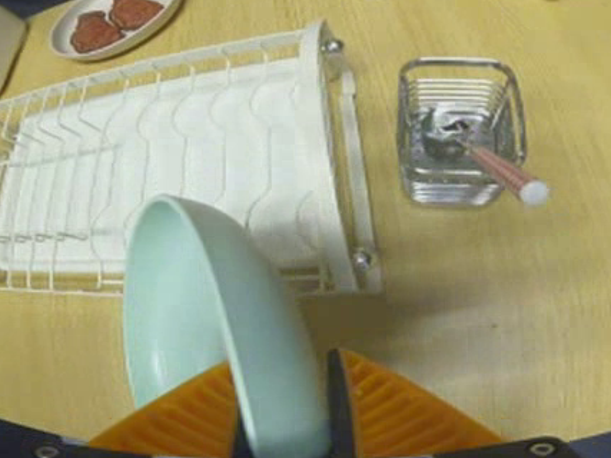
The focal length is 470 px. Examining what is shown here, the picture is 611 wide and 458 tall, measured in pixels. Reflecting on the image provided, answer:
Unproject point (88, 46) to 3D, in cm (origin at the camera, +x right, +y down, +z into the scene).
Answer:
(-26.8, -25.5, 49.3)

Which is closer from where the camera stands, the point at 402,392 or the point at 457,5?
the point at 402,392

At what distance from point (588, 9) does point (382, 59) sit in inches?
9.31

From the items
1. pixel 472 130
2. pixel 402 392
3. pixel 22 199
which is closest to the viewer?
pixel 402 392

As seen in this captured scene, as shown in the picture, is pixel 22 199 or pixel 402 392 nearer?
pixel 402 392

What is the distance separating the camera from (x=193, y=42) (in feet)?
1.56

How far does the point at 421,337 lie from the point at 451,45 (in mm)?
304

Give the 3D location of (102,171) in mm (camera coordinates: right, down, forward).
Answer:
(-210, -67, 450)

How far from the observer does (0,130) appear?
510mm

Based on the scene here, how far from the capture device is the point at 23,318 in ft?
1.38

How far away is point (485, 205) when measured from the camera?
0.35 meters

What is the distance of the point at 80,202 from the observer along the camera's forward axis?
0.45 meters

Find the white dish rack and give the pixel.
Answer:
(158, 158)

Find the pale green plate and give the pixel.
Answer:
(213,337)

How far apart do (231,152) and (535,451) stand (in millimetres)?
384

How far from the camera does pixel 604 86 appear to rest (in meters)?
0.35

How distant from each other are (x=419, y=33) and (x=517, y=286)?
28.4cm

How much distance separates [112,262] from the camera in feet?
1.37

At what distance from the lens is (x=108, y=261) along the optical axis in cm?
42.0

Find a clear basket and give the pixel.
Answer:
(458, 129)
